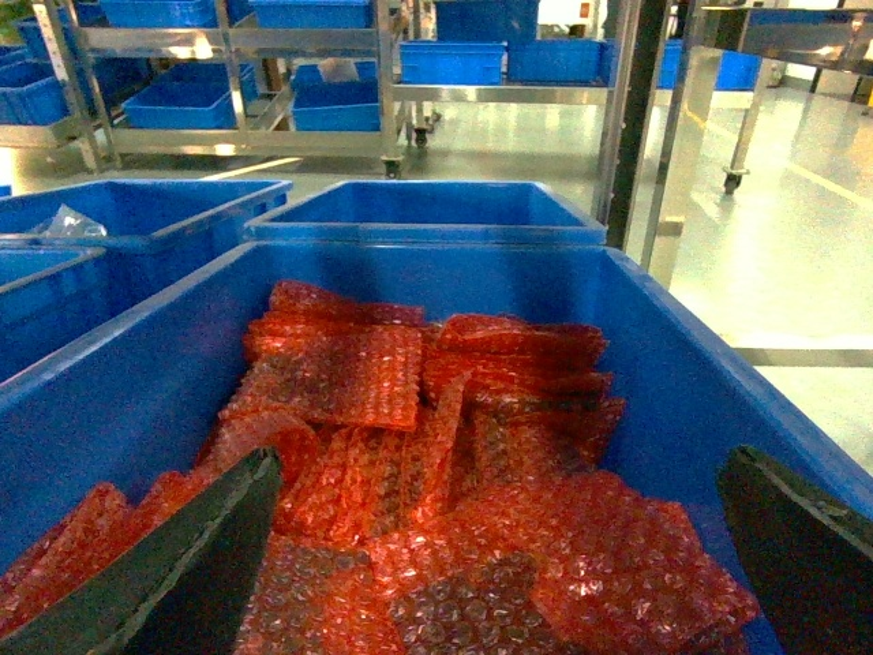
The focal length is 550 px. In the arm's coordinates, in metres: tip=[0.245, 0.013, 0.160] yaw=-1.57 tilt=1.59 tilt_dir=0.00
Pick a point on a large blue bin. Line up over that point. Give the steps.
Large blue bin: at (143, 351)
Where the gripper would land: below the picture
Offset right in the picture: about -0.191 m
Offset up in the picture: about 0.198 m
Picture right, in the arm's axes = (cos(yaw), sin(yaw)) = (cos(-1.57), sin(-1.57)) = (0.001, -1.000)
Picture up, in the arm's axes = (-sin(yaw), cos(yaw)) = (1.000, 0.001)
Move = offset right * picture right + offset up * picture up = -0.191 * (0.001, -1.000) + 0.198 * (1.000, 0.001) = (0.198, 0.191) m
Goal = tip + move = (0.245, 0.013) + (0.198, 0.191) = (0.443, 0.204) m
Distance to move = sqrt(0.198^2 + 0.191^2) = 0.275 m
Lined up to begin with (within 0.02 m)? 0.275 >= 0.02, so no
